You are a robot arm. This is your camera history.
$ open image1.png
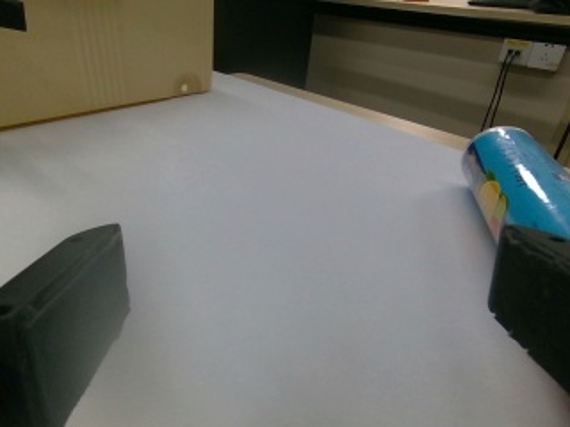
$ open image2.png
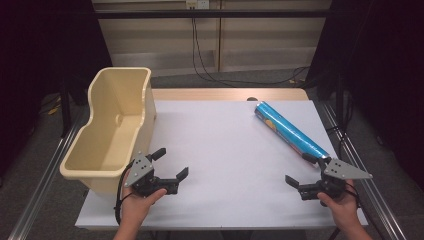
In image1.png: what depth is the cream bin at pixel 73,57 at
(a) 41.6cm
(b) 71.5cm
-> a
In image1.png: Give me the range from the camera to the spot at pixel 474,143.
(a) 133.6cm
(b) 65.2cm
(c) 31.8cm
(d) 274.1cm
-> c
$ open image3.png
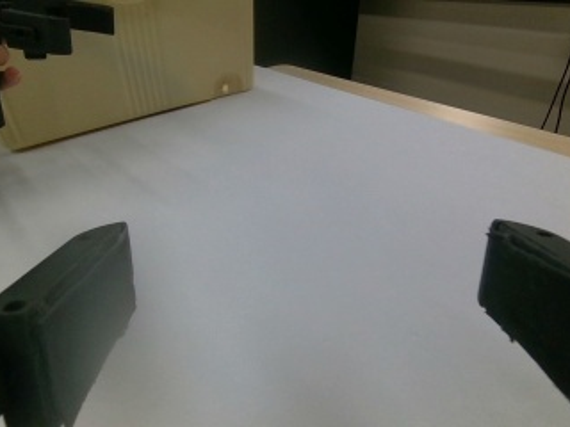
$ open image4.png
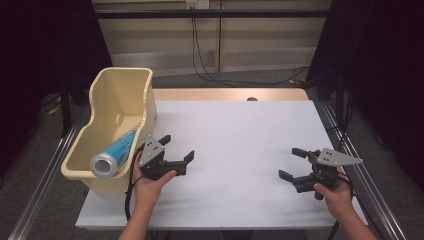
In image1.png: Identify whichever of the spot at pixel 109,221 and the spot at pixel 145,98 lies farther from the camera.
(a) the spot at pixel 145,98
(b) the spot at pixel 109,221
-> a
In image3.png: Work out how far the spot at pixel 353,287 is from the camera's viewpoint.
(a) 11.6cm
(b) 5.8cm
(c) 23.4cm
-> c
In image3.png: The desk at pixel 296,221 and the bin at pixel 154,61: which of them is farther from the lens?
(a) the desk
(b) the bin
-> b
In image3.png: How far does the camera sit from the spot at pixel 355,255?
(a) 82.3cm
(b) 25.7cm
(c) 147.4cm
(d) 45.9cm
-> b
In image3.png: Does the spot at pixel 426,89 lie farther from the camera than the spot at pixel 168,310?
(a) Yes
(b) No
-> a
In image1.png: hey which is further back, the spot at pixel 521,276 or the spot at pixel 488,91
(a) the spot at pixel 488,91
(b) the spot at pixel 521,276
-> a
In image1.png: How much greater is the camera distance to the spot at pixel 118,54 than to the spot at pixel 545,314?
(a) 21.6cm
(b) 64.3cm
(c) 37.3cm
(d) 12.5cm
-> c
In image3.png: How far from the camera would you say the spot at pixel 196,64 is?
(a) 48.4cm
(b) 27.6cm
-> a
